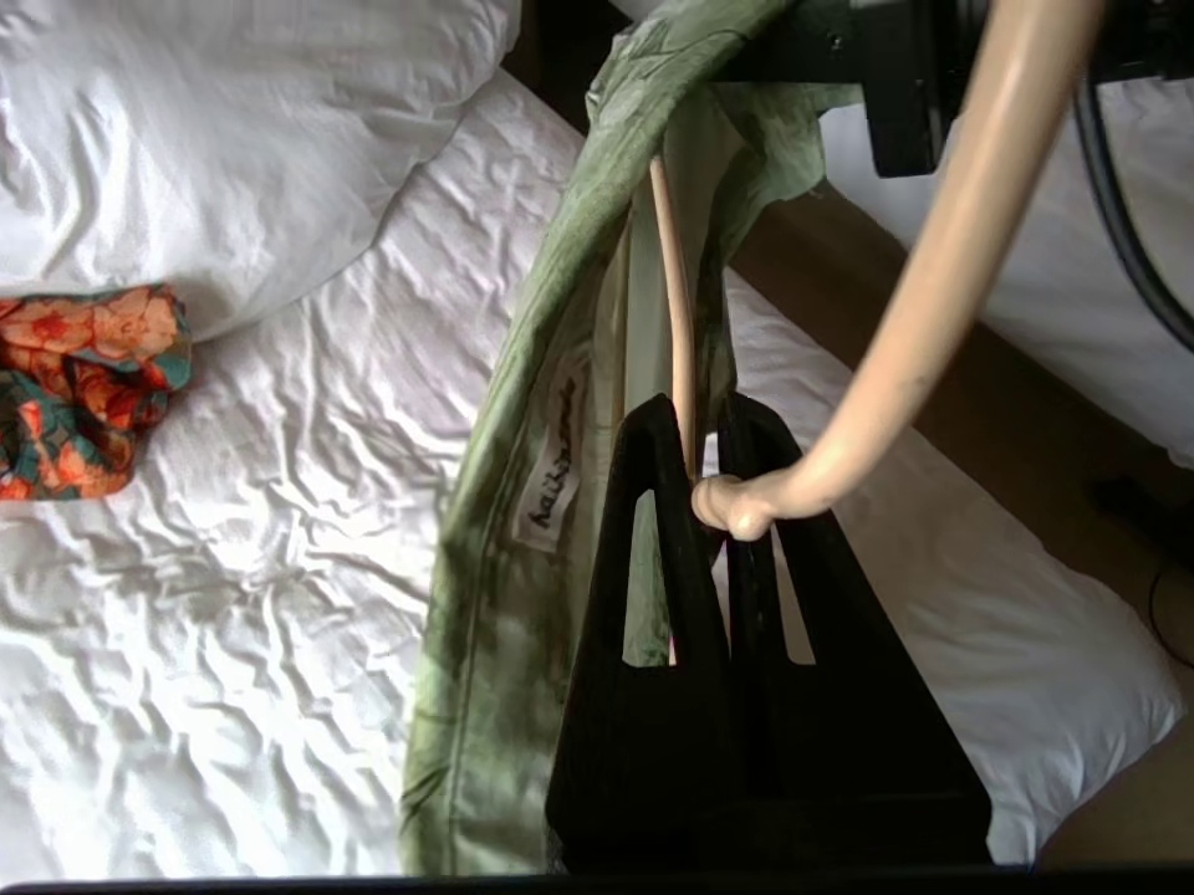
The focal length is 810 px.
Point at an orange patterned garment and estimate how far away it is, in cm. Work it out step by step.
Pixel: (56, 371)
Edges: (4, 300), (16, 498)
Apparent size = √((16 - 4)² + (498 - 300)²) = 198 px
Real size ≈ 22.1 cm
Distance from the camera = focal length × real size / apparent size = 810 × 22.1 / 198 = 90.4 cm
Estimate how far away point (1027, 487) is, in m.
1.572
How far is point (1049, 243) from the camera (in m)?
1.200
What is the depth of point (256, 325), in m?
1.019
